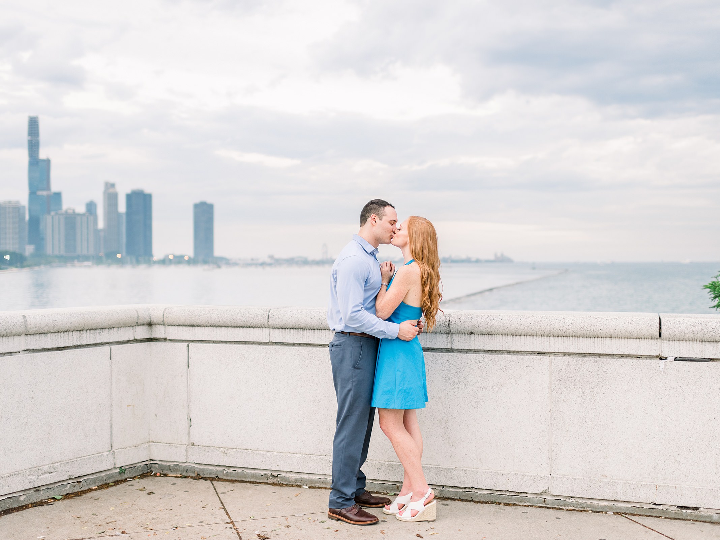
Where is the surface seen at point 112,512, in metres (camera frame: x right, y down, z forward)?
(-1.71, 1.68, 4.34)

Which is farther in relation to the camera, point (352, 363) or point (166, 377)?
point (166, 377)

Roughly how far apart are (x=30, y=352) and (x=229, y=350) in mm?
1435

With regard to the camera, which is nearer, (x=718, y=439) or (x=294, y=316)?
(x=718, y=439)

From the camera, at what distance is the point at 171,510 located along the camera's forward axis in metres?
4.37

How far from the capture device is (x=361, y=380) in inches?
161

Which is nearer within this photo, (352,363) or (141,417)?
(352,363)

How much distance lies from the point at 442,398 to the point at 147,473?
8.56ft

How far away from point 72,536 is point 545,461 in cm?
317

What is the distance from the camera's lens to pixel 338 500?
163 inches

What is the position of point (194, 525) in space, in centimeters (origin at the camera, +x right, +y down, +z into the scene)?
(-108, 167, 407)

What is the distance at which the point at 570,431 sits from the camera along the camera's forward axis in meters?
4.35

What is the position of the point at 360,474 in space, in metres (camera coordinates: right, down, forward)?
(0.00, 1.47, 4.47)

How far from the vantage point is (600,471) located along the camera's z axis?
14.1ft

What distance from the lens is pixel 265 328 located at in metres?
5.02

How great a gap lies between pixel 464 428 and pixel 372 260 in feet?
4.87

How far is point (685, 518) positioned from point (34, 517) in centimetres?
439

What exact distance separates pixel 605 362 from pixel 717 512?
3.93 ft

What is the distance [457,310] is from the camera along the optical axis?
4701 mm

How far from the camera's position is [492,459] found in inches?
178

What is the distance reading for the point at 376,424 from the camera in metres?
4.93
